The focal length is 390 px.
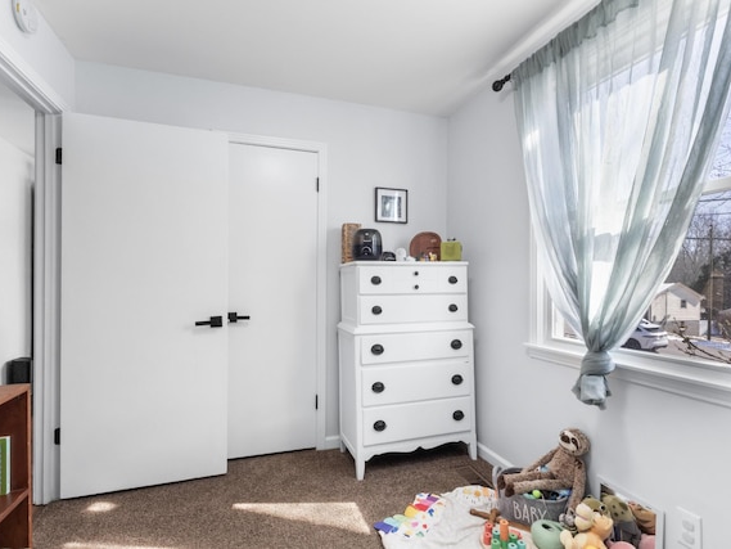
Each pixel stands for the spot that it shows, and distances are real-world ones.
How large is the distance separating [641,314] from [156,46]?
107 inches

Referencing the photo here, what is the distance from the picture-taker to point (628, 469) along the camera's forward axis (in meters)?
1.60

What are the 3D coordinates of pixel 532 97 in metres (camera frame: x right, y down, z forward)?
(0.87, -0.93, 2.02)

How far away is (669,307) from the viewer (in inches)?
60.2

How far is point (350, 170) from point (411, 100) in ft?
2.16

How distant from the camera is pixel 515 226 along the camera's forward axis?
89.9 inches

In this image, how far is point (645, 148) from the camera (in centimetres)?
143

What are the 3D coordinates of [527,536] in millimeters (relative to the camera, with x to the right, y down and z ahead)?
(716, 1157, 1711)

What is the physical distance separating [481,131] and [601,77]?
1009 mm

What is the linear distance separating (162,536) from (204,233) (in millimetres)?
1533

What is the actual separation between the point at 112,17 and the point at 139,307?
1.48m

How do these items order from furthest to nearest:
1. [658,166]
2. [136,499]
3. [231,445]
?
1. [231,445]
2. [136,499]
3. [658,166]

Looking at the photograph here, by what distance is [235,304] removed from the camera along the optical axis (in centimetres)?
258

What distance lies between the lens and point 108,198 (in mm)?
2178

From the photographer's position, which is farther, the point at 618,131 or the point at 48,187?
the point at 48,187

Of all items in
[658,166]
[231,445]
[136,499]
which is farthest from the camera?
[231,445]

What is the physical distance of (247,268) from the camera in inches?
102

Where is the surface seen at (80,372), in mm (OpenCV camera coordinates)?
(-1534, 525, 2138)

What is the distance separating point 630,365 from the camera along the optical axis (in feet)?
5.19

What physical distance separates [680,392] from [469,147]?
76.3 inches

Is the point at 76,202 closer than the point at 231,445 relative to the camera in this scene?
Yes

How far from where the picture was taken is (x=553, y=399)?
2012mm
